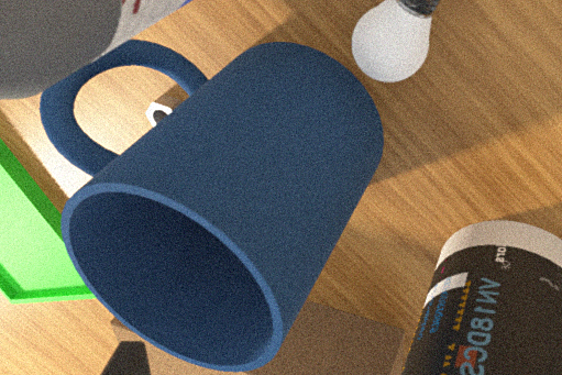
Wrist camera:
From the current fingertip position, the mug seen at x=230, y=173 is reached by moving 3.8 cm to the left, 1.2 cm up and 5.9 cm forward.
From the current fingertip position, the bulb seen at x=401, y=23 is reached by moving 1.2 cm to the right, 4.6 cm up and 9.4 cm forward.
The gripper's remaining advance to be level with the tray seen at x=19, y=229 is 24.2 cm.
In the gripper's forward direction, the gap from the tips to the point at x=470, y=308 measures 7.1 cm.
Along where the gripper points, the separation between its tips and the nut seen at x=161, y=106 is 15.8 cm.
